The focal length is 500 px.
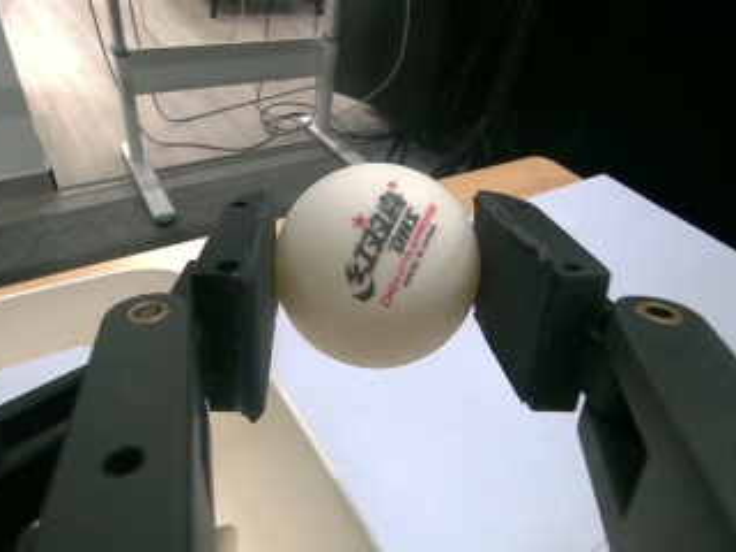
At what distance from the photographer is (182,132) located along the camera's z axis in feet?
6.805

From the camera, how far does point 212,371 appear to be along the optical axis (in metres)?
0.085

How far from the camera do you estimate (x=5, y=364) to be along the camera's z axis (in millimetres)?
206

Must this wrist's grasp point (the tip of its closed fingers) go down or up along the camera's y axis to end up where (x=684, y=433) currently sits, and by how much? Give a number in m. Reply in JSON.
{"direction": "down", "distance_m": 0.023}

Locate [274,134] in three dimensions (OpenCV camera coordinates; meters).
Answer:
(-0.411, -0.621, 2.171)

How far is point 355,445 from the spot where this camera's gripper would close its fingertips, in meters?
0.250

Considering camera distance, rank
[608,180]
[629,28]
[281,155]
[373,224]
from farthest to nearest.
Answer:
[281,155], [629,28], [608,180], [373,224]

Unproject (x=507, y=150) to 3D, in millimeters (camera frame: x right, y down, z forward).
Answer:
(465, -421, 1700)

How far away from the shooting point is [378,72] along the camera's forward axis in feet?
6.750

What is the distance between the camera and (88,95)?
221.6 centimetres

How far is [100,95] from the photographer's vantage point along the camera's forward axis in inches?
87.83

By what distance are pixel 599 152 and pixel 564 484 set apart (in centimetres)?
140.3

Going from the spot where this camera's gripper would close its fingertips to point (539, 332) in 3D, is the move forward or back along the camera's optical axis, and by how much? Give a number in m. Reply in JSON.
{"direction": "back", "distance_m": 0.020}

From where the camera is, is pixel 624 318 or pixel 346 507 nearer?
pixel 624 318

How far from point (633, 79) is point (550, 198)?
98.8cm

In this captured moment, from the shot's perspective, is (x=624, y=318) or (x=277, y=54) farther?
(x=277, y=54)

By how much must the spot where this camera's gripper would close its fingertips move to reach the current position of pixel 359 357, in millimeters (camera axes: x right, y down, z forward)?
(-1, 22, 0)

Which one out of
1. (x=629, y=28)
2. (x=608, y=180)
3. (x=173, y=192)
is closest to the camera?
(x=608, y=180)

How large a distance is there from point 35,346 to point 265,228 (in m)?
0.170

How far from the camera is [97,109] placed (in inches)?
83.60

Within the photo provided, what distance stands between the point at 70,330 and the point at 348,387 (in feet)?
0.651

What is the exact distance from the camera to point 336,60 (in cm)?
217.2

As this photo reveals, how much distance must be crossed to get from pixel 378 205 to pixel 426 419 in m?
0.275

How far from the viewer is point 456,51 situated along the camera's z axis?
1.771m

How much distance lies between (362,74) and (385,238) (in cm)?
218.6

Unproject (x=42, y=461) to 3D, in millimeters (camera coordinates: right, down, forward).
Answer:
(-44, 25, 64)

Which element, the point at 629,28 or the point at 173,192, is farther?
the point at 173,192
